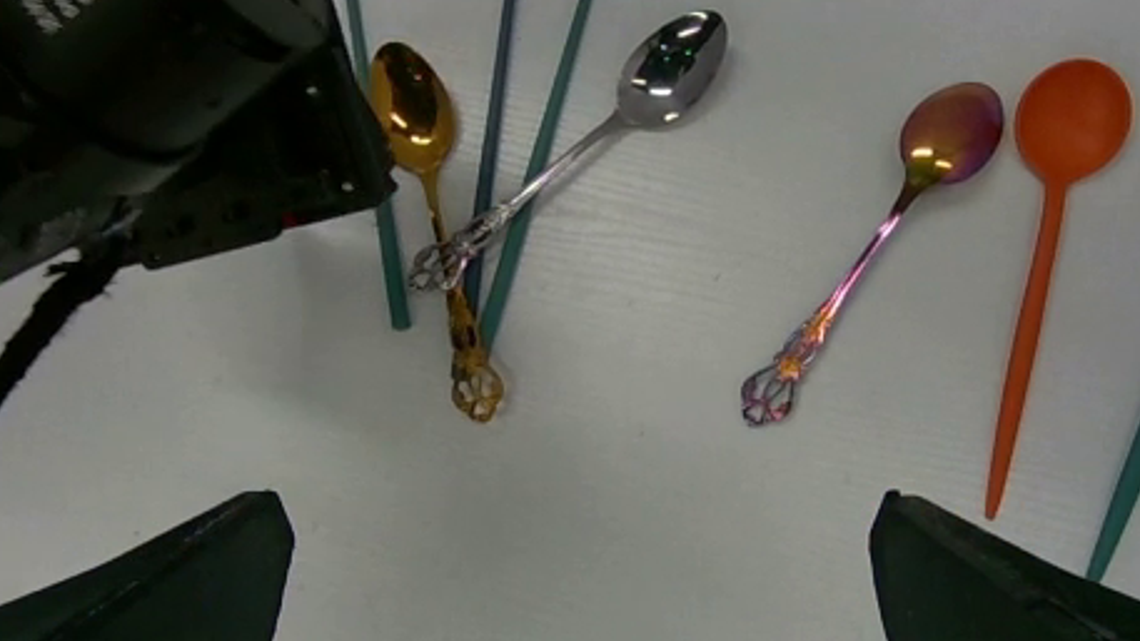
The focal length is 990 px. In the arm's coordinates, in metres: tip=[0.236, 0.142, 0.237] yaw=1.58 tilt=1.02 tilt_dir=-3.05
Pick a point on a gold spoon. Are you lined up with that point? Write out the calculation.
Gold spoon: pixel (412, 106)
Where the gripper would land if it went straight down: (669, 529)
Gap right in the image ≈ -0.100 m
Gap up in the image ≈ 0.173 m
Image right, in the arm's axes = (cos(yaw), sin(yaw)) = (cos(1.58), sin(1.58)) = (-0.009, 1.000)
Image up, in the arm's axes = (-sin(yaw), cos(yaw)) = (-1.000, -0.009)
Move = gap right * image right + gap up * image up = -0.100 * (-0.009, 1.000) + 0.173 * (-1.000, -0.009) = (-0.172, -0.102) m
New position = tip + move = (0.236, 0.142) + (-0.172, -0.102) = (0.064, 0.040) m
Distance to move = sqrt((-0.172)^2 + (-0.102)^2) = 0.200 m
Lined up (within 0.02 m)? 0.200 >= 0.02, so no
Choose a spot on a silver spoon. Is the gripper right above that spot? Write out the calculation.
Silver spoon: pixel (672, 68)
Where the gripper would land if it went straight down: (669, 529)
Gap right in the image ≈ 0.007 m
Gap up in the image ≈ 0.180 m
Image right, in the arm's axes = (cos(yaw), sin(yaw)) = (cos(1.58), sin(1.58)) = (-0.009, 1.000)
Image up, in the arm's axes = (-sin(yaw), cos(yaw)) = (-1.000, -0.009)
Move = gap right * image right + gap up * image up = 0.007 * (-0.009, 1.000) + 0.180 * (-1.000, -0.009) = (-0.180, 0.005) m
New position = tip + move = (0.236, 0.142) + (-0.180, 0.005) = (0.056, 0.147) m
Distance to move = sqrt((-0.180)^2 + 0.005^2) = 0.180 m
Lined up (within 0.02 m)? 0.180 >= 0.02, so no
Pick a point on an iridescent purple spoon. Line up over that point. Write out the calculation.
Iridescent purple spoon: pixel (956, 130)
Where the gripper would land if it went straight down: (669, 529)
Gap right in the image ≈ 0.112 m
Gap up in the image ≈ 0.148 m
Image right, in the arm's axes = (cos(yaw), sin(yaw)) = (cos(1.58), sin(1.58)) = (-0.009, 1.000)
Image up, in the arm's axes = (-sin(yaw), cos(yaw)) = (-1.000, -0.009)
Move = gap right * image right + gap up * image up = 0.112 * (-0.009, 1.000) + 0.148 * (-1.000, -0.009) = (-0.149, 0.111) m
New position = tip + move = (0.236, 0.142) + (-0.149, 0.111) = (0.087, 0.253) m
Distance to move = sqrt((-0.149)^2 + 0.111^2) = 0.186 m
Lined up before the move (within 0.02 m)? 0.186 >= 0.02, so no
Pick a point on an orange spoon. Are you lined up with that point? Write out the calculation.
Orange spoon: pixel (1071, 125)
Where the gripper would land if it went straight down: (669, 529)
Gap right in the image ≈ 0.154 m
Gap up in the image ≈ 0.149 m
Image right, in the arm's axes = (cos(yaw), sin(yaw)) = (cos(1.58), sin(1.58)) = (-0.009, 1.000)
Image up, in the arm's axes = (-sin(yaw), cos(yaw)) = (-1.000, -0.009)
Move = gap right * image right + gap up * image up = 0.154 * (-0.009, 1.000) + 0.149 * (-1.000, -0.009) = (-0.150, 0.153) m
New position = tip + move = (0.236, 0.142) + (-0.150, 0.153) = (0.086, 0.295) m
Distance to move = sqrt((-0.150)^2 + 0.153^2) = 0.214 m
Lined up (within 0.02 m)? 0.214 >= 0.02, so no
